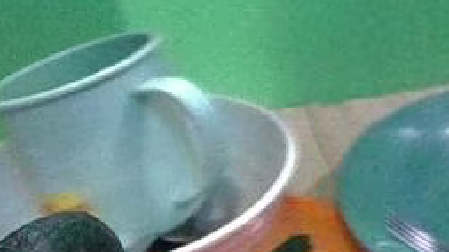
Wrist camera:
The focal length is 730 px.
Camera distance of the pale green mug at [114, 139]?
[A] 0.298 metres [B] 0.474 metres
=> A
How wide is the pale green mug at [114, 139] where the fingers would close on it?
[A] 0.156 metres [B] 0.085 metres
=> B
